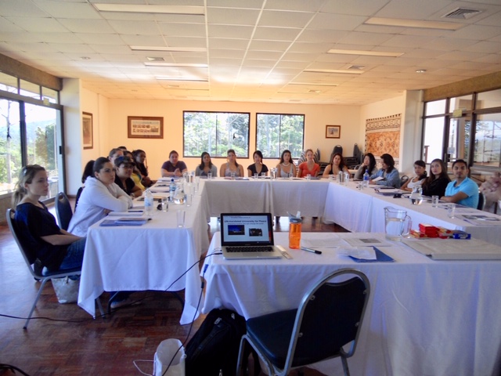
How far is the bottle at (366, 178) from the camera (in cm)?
640.8
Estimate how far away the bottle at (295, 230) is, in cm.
239.7
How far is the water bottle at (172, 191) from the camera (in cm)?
427.8
